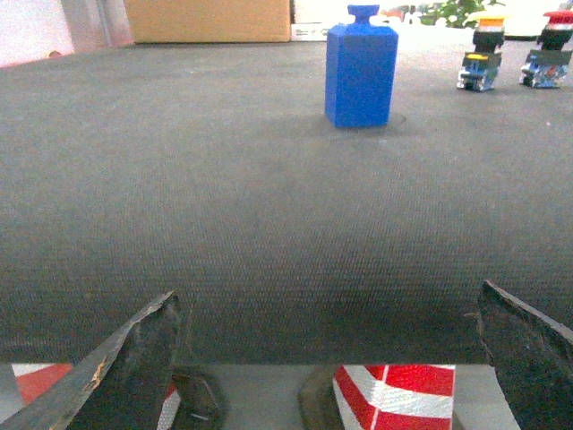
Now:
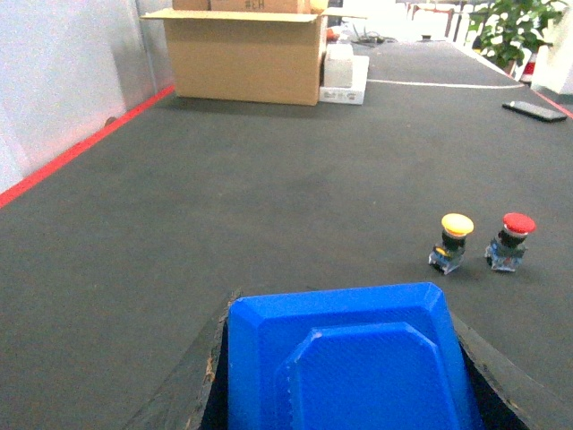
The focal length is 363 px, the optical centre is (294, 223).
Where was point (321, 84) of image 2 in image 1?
[292, 21]
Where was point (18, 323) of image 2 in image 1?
out of view
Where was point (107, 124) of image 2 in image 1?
[51, 55]
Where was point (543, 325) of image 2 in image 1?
out of view
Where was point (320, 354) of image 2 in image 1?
moved
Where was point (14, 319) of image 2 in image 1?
out of view
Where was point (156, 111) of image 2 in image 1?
[110, 49]
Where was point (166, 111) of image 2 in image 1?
[123, 48]
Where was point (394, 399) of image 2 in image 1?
moved
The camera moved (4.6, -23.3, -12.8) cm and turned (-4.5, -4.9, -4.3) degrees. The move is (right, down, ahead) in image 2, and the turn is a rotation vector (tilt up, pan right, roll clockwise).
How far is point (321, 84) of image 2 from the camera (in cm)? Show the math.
Match in image 1: (292, 21)
Lens distortion: small
Corrected for the turn = (292, 21) rotated by (4.5, 4.9, 4.3) degrees = (341, -18)
Disparity in y = -18 − 84 = -102 px
Pixels from centre = -18 − 223 = -241 px
Depth = (focal length × move down − pixels from centre × move ahead) / disparity = (363 × (-23.3) − (-241) × (-12.8)) / (-102) = (-8457.9 − 3084.8) / (-102) = -11542.7 / (-102) = 113.2 cm
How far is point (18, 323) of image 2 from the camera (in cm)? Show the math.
Match in image 1: out of view, so can't triangulate
Estimated depth ≈ 42.6 cm
